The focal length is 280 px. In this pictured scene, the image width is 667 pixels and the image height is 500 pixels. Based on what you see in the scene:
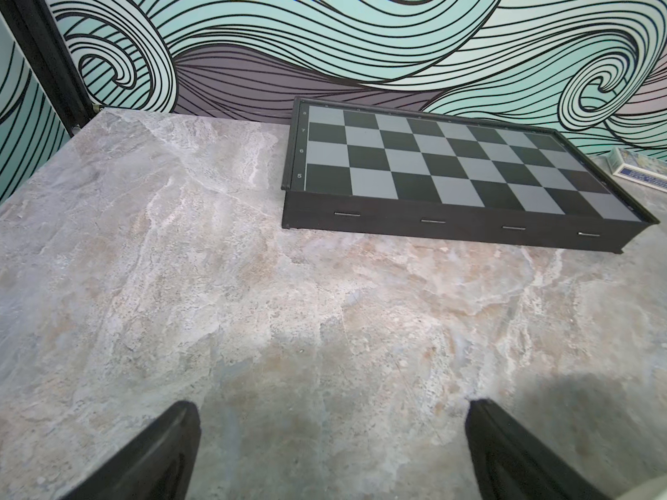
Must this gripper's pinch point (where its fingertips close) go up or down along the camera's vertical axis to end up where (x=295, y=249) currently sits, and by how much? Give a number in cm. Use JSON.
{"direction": "up", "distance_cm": 5.2}

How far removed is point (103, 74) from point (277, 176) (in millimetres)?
270

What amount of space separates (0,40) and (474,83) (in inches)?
21.60

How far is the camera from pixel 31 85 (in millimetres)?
320

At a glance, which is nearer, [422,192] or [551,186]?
[422,192]

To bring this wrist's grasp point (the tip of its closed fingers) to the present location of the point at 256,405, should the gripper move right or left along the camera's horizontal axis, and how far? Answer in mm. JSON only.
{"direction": "left", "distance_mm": 45}

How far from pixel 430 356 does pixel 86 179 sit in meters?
0.342

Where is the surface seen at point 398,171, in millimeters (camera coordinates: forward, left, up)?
(268, -62, 69)

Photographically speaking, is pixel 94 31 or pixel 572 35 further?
pixel 572 35

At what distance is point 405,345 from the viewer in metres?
0.197

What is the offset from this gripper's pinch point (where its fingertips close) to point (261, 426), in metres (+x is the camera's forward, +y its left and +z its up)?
(0.060, 0.040, -0.040)

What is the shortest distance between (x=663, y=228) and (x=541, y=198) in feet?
0.708

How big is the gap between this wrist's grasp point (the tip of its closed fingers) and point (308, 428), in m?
0.077

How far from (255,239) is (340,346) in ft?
0.371

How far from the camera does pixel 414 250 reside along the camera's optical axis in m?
0.259

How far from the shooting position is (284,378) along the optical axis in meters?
0.173

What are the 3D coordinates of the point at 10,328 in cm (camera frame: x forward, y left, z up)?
(17.3, 20.1, -4.6)

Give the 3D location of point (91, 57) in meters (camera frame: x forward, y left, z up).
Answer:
(0.345, 0.295, 0.221)

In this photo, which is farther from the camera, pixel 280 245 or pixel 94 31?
pixel 94 31

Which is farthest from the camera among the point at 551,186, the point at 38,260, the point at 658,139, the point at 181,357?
the point at 658,139

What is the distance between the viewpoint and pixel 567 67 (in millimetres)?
396

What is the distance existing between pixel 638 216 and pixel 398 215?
0.797 feet

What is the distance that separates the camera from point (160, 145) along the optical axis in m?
0.324

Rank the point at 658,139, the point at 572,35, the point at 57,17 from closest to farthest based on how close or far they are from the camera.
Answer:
1. the point at 57,17
2. the point at 572,35
3. the point at 658,139

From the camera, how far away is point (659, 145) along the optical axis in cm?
48.5

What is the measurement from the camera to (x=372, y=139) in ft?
0.995

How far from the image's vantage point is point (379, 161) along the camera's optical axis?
0.275 meters
